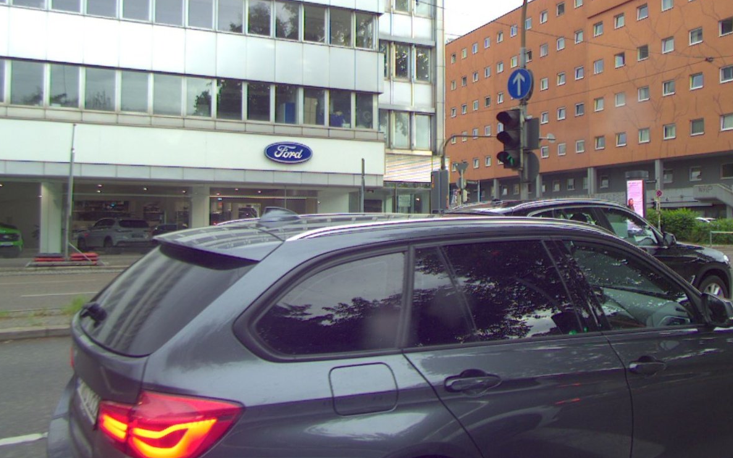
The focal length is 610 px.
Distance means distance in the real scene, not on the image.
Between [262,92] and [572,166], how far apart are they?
51.7 metres

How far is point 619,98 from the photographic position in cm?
6348

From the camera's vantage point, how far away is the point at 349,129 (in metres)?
26.6

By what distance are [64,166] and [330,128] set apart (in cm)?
1075

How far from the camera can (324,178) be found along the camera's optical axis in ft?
86.2

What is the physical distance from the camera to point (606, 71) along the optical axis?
6433 centimetres

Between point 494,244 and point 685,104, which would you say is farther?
point 685,104

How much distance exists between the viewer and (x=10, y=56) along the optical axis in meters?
23.1

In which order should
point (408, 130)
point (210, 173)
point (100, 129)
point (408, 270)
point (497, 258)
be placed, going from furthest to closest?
1. point (408, 130)
2. point (210, 173)
3. point (100, 129)
4. point (408, 270)
5. point (497, 258)

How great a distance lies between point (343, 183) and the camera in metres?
27.3

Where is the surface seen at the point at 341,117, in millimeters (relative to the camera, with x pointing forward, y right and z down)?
(27099, -1148, -4820)

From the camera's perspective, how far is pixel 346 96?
88.6 feet

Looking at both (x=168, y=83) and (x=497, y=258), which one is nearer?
(x=497, y=258)

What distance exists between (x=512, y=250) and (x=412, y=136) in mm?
30320

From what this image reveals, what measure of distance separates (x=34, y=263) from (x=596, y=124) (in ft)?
196

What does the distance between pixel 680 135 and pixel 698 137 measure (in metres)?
1.88

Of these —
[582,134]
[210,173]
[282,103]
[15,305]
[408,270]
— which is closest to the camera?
[408,270]

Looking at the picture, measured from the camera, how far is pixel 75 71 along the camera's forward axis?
869 inches

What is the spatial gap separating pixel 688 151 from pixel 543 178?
70.5 feet

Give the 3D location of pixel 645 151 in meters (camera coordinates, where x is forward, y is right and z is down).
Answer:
(60.14, 26.98, -7.28)

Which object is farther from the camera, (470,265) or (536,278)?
(536,278)

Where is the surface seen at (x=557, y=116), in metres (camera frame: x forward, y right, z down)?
(70.82, 21.94, -12.50)

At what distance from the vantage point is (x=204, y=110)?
86.8 ft
